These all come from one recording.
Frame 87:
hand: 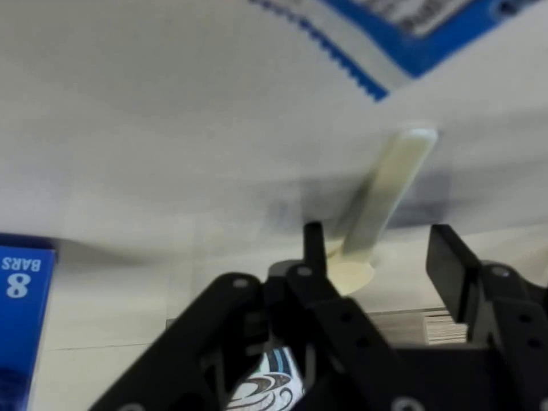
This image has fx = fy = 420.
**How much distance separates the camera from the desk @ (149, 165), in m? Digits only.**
0.120

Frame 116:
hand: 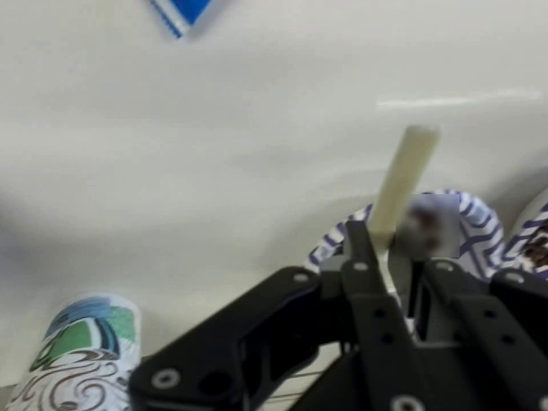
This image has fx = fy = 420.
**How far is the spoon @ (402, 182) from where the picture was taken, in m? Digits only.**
0.134

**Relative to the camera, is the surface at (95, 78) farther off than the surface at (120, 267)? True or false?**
false

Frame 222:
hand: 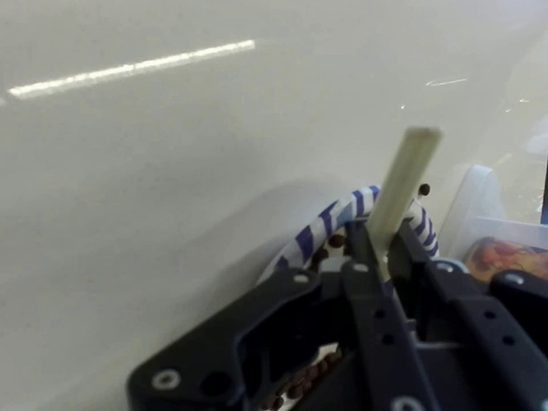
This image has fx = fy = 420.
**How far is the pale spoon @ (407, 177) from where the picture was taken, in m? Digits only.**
0.146

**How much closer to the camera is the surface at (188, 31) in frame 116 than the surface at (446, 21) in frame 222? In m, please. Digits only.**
0.034

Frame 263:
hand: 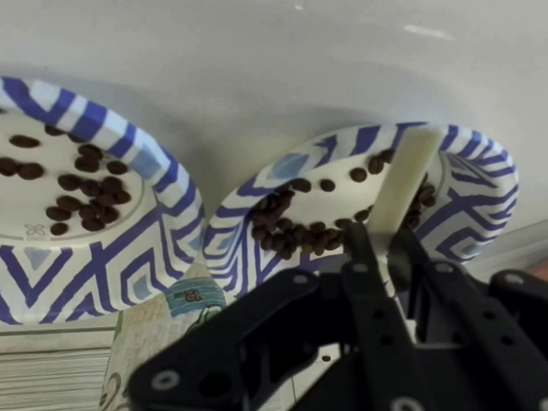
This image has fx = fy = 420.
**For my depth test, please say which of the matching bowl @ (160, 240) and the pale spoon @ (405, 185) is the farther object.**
matching bowl

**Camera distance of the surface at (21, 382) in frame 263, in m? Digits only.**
0.305

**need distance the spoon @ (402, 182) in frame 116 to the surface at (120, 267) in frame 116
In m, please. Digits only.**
0.235

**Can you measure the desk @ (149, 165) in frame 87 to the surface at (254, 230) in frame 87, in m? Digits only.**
0.062

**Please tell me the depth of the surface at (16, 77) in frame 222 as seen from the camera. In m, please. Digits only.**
0.116

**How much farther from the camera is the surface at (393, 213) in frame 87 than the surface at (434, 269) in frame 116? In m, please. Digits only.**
0.034

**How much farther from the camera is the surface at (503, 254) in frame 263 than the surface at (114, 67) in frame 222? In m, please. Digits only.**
0.154

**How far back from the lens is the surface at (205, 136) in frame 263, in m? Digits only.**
0.182

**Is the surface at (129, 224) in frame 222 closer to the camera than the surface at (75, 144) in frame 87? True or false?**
false

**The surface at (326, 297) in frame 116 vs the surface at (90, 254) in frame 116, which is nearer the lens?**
surface at (326, 297) in frame 116

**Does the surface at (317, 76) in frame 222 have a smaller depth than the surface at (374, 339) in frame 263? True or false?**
false

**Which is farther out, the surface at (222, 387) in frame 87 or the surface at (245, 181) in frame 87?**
surface at (245, 181) in frame 87

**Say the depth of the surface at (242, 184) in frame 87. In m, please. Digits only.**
0.132

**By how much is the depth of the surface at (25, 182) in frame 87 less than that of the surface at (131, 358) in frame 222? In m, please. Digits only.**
0.028

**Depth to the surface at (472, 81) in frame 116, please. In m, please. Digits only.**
0.244

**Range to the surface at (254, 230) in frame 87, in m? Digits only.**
0.172

